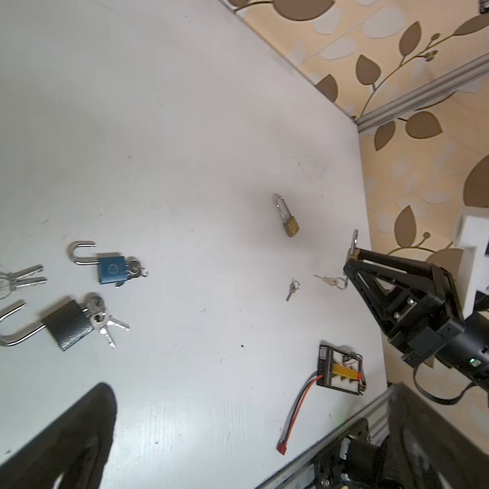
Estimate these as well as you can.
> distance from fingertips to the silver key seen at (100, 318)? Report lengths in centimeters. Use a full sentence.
Distance from the claw tips to the silver key seen at (100, 318) is estimated at 22.5 cm.
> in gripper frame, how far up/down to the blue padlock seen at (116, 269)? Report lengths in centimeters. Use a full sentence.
The TCP, moving up or down in the end effector's frame to center on the blue padlock seen at (116, 269), needs to go 5.6 cm down.
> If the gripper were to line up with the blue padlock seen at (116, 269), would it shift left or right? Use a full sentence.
For alignment with the blue padlock seen at (116, 269), the direction of travel is left.
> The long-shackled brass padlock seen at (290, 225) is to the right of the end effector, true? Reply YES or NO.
YES
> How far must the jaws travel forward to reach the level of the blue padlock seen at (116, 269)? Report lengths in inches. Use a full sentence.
The along-axis distance from the fingertips to the blue padlock seen at (116, 269) works out to 6.9 in.
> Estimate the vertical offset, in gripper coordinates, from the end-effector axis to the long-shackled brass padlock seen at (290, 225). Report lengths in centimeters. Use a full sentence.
The up/down move of the end effector in its own frame that lines it up with the long-shackled brass padlock seen at (290, 225) is 10.5 cm down.
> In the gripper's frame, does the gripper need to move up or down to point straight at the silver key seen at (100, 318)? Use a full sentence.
For pointing at the silver key seen at (100, 318), the required vertical shift in the gripper's own frame is down.
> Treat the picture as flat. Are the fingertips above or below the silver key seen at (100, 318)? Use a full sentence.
In the picture, the fingertips are below the silver key seen at (100, 318).
